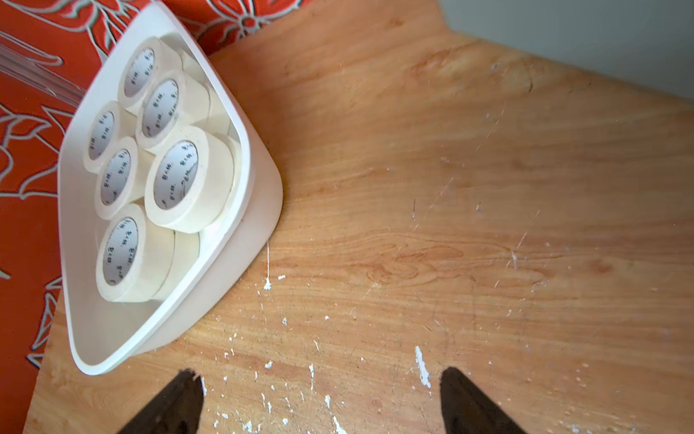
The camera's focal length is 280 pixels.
Depth reading at the storage box at pixel 264,195?
1) 1.22 m
2) 0.58 m
3) 0.28 m
3
Point 405,86 is how far from the camera?
1) 0.30 m
2) 0.94 m
3) 0.53 m
1
From the camera, how far is point 357,86?
1) 0.33 m
2) 0.65 m
1
I'd like the distance from the camera to point 166,66.
1) 0.17 m
2) 0.35 m
2
Checking: how far is point 357,86 from the storage box at pixel 264,195?
1) 0.23 m
2) 0.16 m
3) 0.11 m
2
